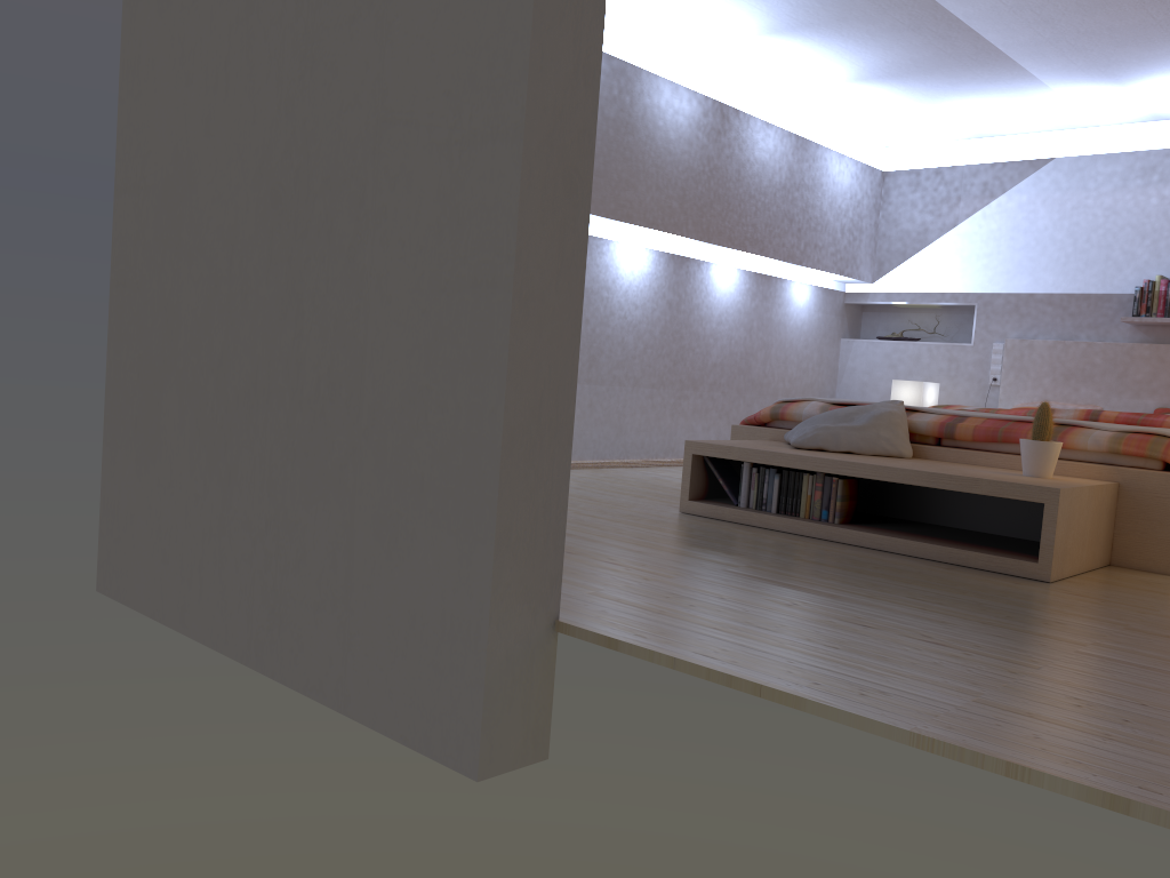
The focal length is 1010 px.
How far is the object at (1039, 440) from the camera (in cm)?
366.5
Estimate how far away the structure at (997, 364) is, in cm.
698.1
